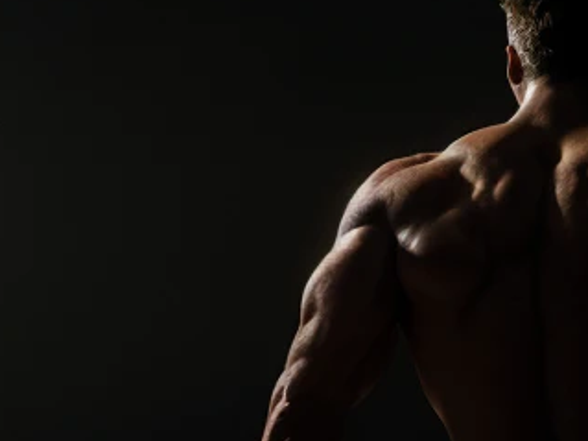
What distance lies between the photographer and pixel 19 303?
251 inches

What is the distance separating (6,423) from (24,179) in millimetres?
749

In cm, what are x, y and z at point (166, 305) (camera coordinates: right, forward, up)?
(-40, 654, -27)

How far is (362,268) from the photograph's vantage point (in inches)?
123

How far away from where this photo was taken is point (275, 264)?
6.65 m

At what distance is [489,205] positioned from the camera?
3069 millimetres

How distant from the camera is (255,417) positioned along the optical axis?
6.61m

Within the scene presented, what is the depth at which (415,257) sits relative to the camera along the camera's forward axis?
3088 mm

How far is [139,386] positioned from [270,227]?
0.66 metres

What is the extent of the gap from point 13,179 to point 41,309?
0.41 meters

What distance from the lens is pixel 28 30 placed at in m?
6.38

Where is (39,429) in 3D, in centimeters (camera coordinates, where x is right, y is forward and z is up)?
(-78, 637, -64)

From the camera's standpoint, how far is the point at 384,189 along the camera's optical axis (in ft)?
10.4

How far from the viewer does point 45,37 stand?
640 centimetres

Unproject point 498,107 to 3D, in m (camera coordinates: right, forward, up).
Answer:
(0.70, 6.99, 0.38)
